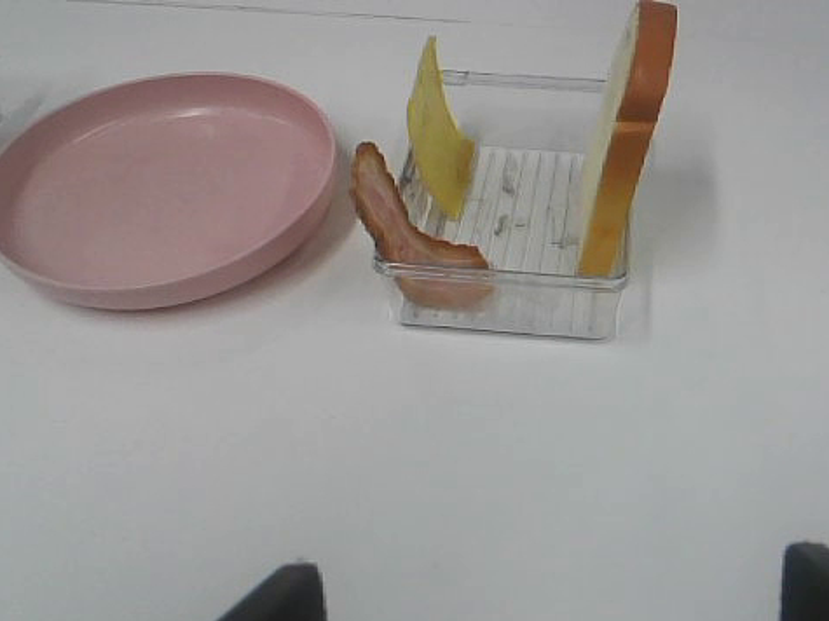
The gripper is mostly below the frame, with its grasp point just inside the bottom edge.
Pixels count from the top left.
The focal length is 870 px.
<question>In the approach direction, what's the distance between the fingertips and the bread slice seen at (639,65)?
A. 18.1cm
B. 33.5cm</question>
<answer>B.</answer>
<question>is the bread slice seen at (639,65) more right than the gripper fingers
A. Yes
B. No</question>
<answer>A.</answer>
